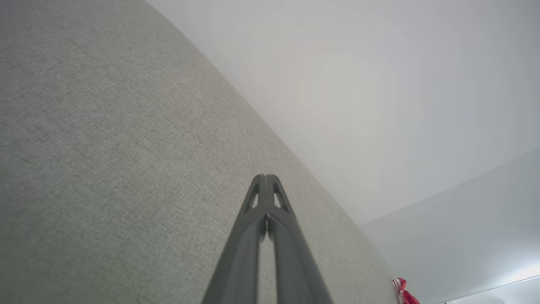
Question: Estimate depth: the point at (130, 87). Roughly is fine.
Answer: Roughly 225mm.

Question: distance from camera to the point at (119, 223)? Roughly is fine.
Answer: Roughly 153mm.

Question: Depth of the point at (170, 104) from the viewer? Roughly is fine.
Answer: Roughly 257mm.

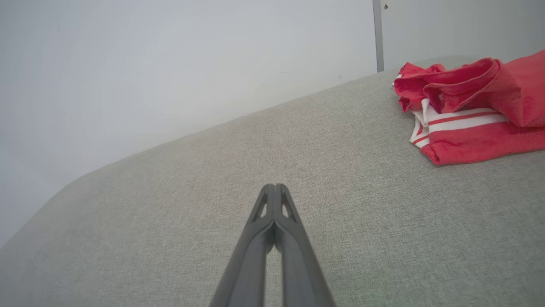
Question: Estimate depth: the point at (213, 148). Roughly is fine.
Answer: Roughly 361mm.

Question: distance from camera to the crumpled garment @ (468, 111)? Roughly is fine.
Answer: Roughly 189mm.

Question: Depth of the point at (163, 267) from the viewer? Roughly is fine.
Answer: Roughly 212mm.

